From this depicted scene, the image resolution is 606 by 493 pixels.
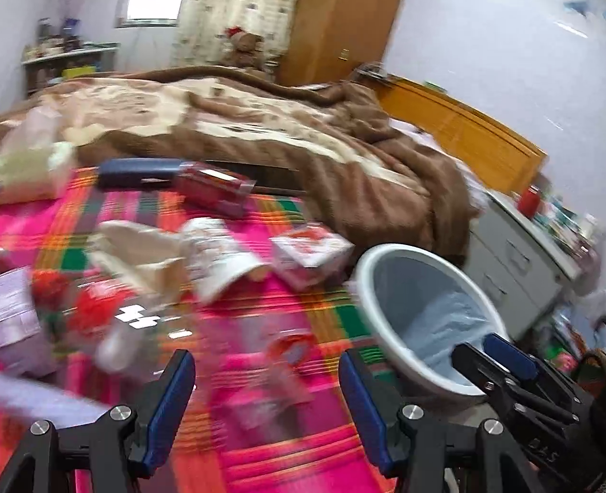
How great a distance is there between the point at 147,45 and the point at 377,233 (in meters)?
2.490

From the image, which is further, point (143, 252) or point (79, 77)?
point (79, 77)

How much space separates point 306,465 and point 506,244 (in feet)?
2.992

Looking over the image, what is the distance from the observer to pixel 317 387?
213mm

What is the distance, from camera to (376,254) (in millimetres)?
380

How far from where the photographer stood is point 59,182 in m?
0.284

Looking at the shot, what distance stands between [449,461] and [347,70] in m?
2.260

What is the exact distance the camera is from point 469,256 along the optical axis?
2.981ft

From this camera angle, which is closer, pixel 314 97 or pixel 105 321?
pixel 105 321

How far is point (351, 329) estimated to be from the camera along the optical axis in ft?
0.896

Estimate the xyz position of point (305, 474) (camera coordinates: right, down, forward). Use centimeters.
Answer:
(0.6, 15.0, 15.4)

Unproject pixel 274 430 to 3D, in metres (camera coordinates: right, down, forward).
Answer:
(-0.017, 0.127, 0.175)

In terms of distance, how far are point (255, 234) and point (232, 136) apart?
0.442m

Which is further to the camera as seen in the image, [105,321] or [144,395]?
[105,321]

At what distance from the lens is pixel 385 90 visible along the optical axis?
68.85 inches

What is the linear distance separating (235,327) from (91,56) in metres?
2.501

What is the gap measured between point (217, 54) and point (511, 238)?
2507 millimetres

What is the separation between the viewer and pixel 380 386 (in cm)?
8.8

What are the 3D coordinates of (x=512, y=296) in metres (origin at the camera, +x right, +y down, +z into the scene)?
(0.673, 0.133, 0.756)

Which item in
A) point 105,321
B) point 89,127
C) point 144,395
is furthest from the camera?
point 89,127

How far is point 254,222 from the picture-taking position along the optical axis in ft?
1.194

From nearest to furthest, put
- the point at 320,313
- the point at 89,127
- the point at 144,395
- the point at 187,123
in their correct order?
the point at 144,395 < the point at 320,313 < the point at 89,127 < the point at 187,123

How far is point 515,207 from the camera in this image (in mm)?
780
